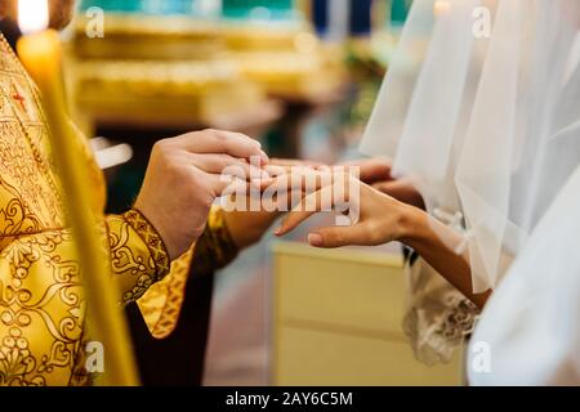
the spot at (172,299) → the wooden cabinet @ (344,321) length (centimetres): 85
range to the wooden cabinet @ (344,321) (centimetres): 297
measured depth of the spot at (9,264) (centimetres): 174
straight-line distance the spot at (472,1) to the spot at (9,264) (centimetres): 79
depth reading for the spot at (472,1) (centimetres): 198
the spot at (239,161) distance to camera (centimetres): 189
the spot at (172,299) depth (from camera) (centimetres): 219
